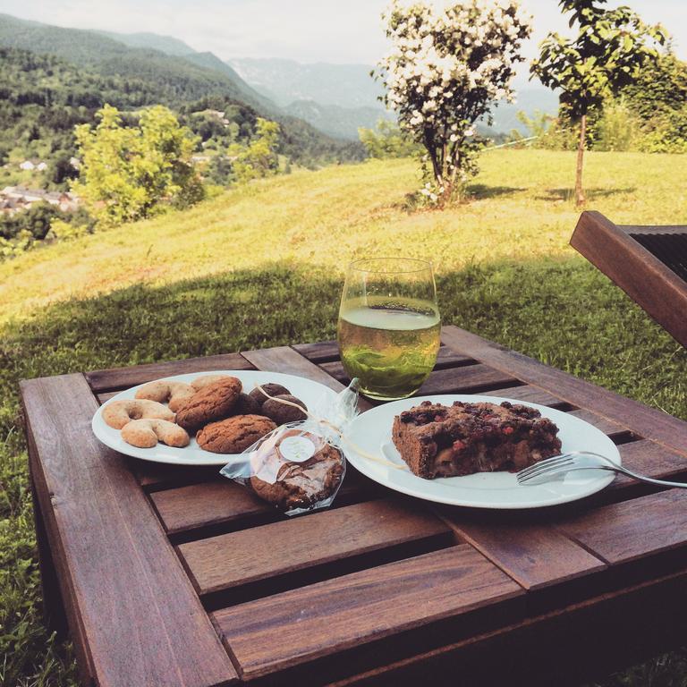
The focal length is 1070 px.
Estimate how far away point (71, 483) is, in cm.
80.6
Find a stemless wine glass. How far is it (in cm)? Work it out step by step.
Location: (388, 326)
Edge pixels: (388, 399), (390, 258)
Span in the image = sqrt((390 - 388)^2 + (399 - 258)^2) = 141 px
Actual span ≈ 12.3 cm
Depth = focal length * actual span / span in the image = 1070 * 12.3 / 141 = 93.3 cm
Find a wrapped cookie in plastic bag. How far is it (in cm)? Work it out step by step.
Location: (301, 458)
Edge pixels: (258, 496), (356, 408)
Span in the image = sqrt((356 - 258)^2 + (496 - 408)^2) = 132 px
Actual span ≈ 9.6 cm
Depth = focal length * actual span / span in the image = 1070 * 9.6 / 132 = 77.8 cm
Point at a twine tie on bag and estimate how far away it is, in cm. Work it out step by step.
Location: (335, 430)
Edge pixels: (257, 384), (403, 470)
Span in the image = sqrt((403 - 257)^2 + (470 - 384)^2) = 169 px
Actual span ≈ 12.8 cm
Depth = focal length * actual span / span in the image = 1070 * 12.8 / 169 = 81.0 cm
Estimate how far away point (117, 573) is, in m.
0.697
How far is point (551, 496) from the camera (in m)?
0.744
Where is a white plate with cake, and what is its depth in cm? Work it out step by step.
Location: (475, 449)
Edge pixels: (346, 438), (620, 460)
Span in the image = sqrt((620 - 346)^2 + (460 - 438)^2) = 275 px
Actual span ≈ 20.1 cm
Depth = focal length * actual span / span in the image = 1070 * 20.1 / 275 = 78.2 cm
